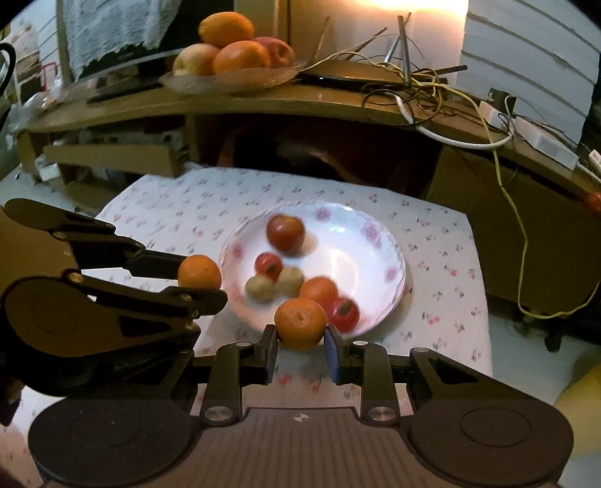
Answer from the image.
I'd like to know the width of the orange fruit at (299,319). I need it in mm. 27 mm
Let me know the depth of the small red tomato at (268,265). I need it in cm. 25.9 cm
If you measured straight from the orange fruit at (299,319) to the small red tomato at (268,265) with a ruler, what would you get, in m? 0.123 m
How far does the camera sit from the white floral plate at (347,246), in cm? 30.6 cm
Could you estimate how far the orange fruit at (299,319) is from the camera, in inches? 5.6 in
